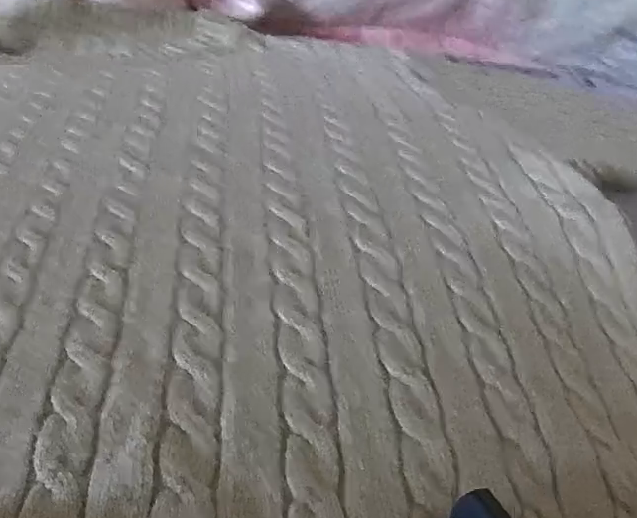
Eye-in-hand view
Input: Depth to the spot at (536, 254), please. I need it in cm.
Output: 19.7 cm
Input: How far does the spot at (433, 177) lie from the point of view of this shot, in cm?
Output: 22.9 cm
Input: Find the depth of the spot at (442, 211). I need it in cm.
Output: 21.0 cm
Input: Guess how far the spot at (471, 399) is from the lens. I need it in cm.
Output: 14.1 cm
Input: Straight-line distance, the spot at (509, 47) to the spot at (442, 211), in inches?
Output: 11.8 in
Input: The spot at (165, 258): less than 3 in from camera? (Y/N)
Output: N
